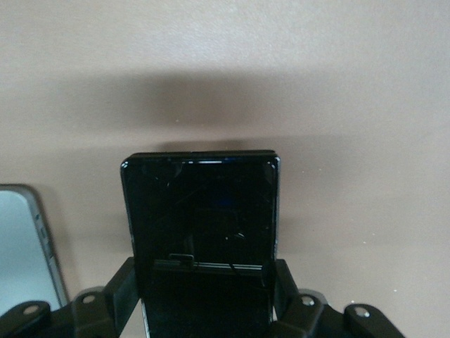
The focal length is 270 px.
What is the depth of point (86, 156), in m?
0.170
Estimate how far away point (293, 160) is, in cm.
17.2
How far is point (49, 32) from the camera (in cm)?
14.6
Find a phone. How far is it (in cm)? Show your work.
Location: (202, 209)
Opposite edges: (133, 246), (276, 243)
Apparent size = √((276 − 133)² + (246 − 243)²) = 143 px
Actual size ≈ 7.0 cm
Depth = focal length × actual size ÷ apparent size = 270 × 7.0 ÷ 143 = 13.2 cm
